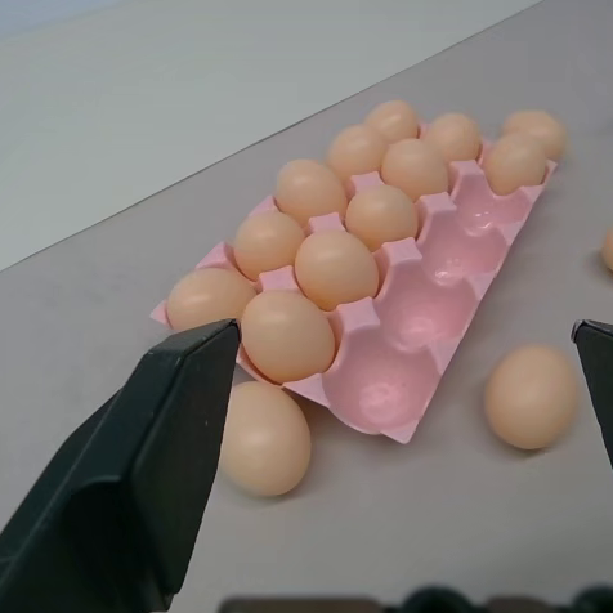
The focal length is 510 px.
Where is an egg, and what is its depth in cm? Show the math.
Pixel: (532, 385)
Opposite edges: (531, 345), (531, 448)
Apparent span = 448 − 345 = 103 px
Real span ≈ 4.3 cm
Depth = focal length × real span ÷ apparent span = 510 × 4.3 ÷ 103 = 21.3 cm
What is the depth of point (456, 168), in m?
0.30
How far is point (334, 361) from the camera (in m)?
0.23
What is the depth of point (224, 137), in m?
0.39
